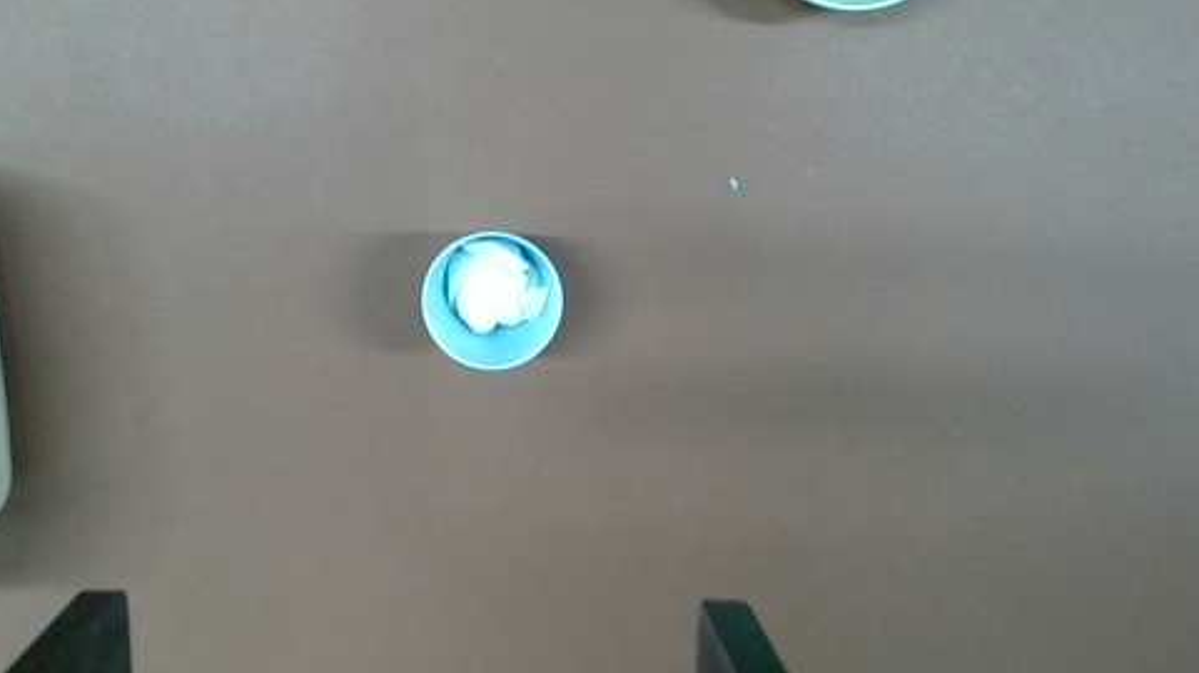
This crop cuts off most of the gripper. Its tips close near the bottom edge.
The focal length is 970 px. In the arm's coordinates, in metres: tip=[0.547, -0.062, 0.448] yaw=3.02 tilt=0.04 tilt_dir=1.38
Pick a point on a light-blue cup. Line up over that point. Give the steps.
Light-blue cup: at (499, 350)
Spot straight below the gripper: (462, 298)
Error right in the image ~ 0.022 m
Error up in the image ~ -0.030 m
Image right, in the arm's axes = (cos(yaw), sin(yaw)) = (cos(3.02), sin(3.02)) = (-0.993, 0.121)
Image up, in the arm's axes = (-sin(yaw), cos(yaw)) = (-0.121, -0.993)
Move = error right * image right + error up * image up = 0.022 * (-0.993, 0.121) + (-0.030) * (-0.121, -0.993) = (-0.018, 0.032) m
New position = tip + move = (0.547, -0.062) + (-0.018, 0.032) = (0.529, -0.030) m
Length of the move = sqrt((-0.018)**2 + 0.032**2) = 0.037 m
Lined up before moving (within 0.02 m)? 0.037 >= 0.02, so no
